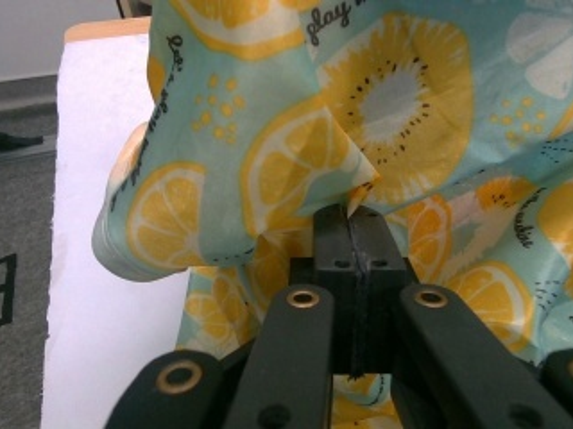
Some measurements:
Please tell me the depth of the surface at (11, 138) as seen from the camera.
a: 75.4 cm
b: 47.0 cm
c: 29.3 cm
d: 120.9 cm
d

Let me check the distance from the surface at (276, 322) to the surface at (192, 392).
a: 1.7 cm
b: 3.1 cm
a

Quick one: the surface at (122, 381) nearer the lens than the surface at (276, 322)?
a: No
b: Yes
a

What depth does the camera see the surface at (192, 392) at?
a: 2.6 cm
b: 5.2 cm
b

Report the depth value at the surface at (122, 345).
a: 11.7 cm
b: 34.8 cm
c: 6.8 cm
d: 20.1 cm
d

